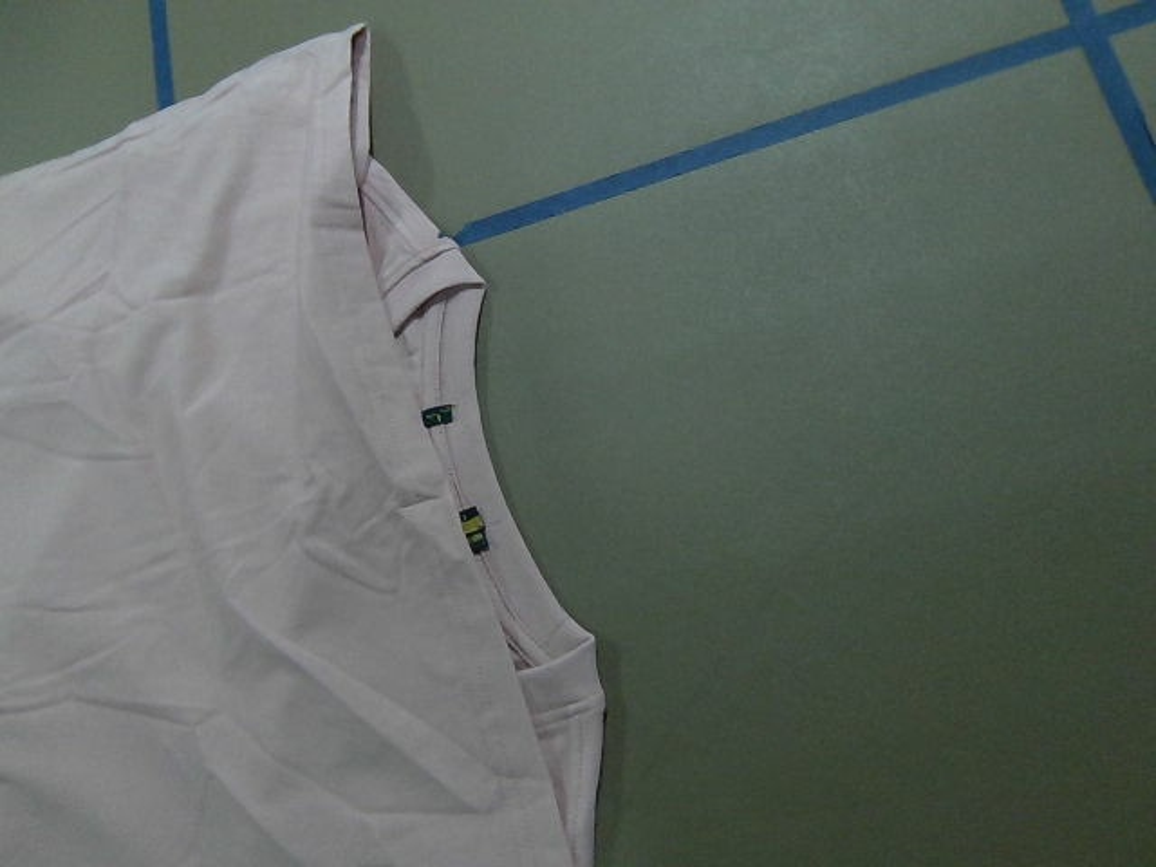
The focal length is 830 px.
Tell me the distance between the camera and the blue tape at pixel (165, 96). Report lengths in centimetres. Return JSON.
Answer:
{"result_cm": 41.9}
